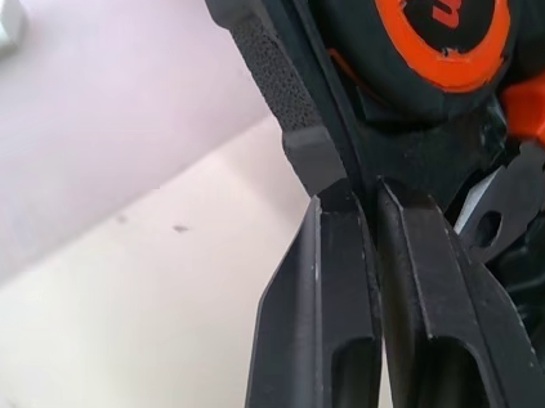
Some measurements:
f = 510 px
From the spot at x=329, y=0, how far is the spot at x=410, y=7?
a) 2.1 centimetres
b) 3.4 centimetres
a) 2.1 centimetres

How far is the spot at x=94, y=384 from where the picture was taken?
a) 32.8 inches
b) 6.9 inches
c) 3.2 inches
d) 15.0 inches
b) 6.9 inches

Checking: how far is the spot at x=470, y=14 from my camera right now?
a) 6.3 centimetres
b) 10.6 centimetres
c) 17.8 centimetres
b) 10.6 centimetres

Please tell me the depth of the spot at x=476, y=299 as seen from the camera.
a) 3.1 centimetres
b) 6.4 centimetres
b) 6.4 centimetres

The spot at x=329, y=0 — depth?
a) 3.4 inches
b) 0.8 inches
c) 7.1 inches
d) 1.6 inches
a) 3.4 inches

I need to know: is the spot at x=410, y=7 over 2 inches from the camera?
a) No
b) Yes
b) Yes

